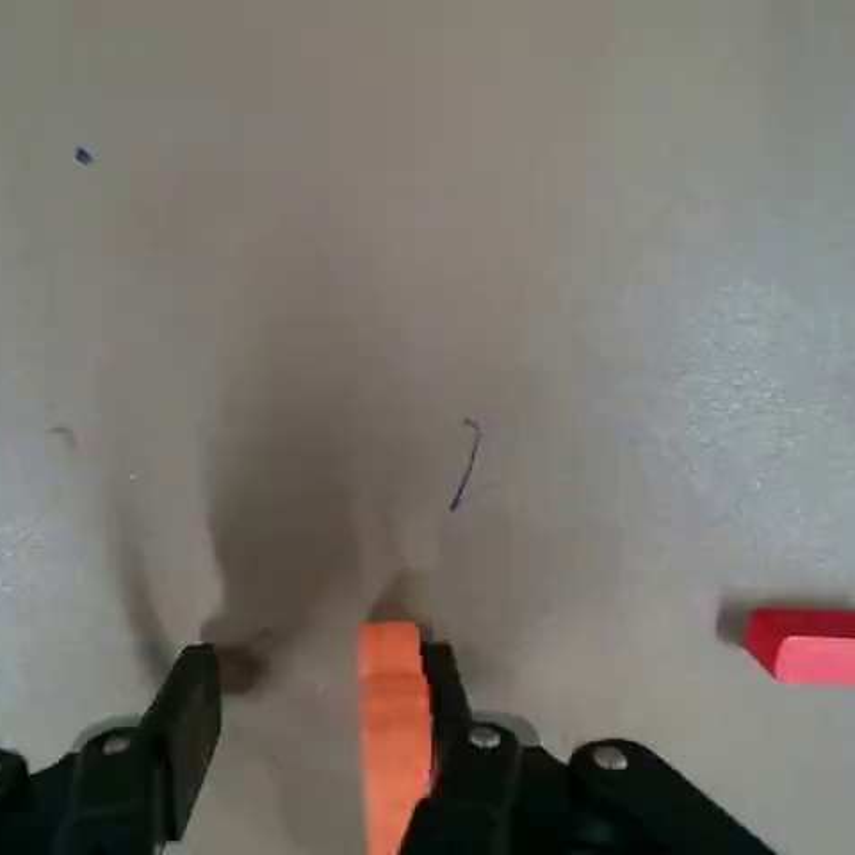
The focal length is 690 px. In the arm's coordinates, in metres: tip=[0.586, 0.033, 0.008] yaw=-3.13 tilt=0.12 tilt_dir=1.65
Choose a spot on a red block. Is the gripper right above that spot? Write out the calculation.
Red block: at (807, 645)
Going straight down, the gripper lands at: (323, 663)
Offset right in the image: about 0.106 m
Offset up in the image: about 0.008 m
Image right, in the arm's axes = (cos(yaw), sin(yaw)) = (cos(-3.13), sin(-3.13)) = (-1.000, -0.012)
Image up, in the arm's axes = (-sin(yaw), cos(yaw)) = (0.012, -1.000)
Move = offset right * image right + offset up * image up = 0.106 * (-1.000, -0.012) + 0.008 * (0.012, -1.000) = (-0.106, -0.009) m
Goal = tip + move = (0.586, 0.033) + (-0.106, -0.009) = (0.480, 0.024) m
Length of the move = sqrt((-0.106)^2 + (-0.009)^2) = 0.106 m
Lined up (within 0.02 m)? 0.106 >= 0.02, so no
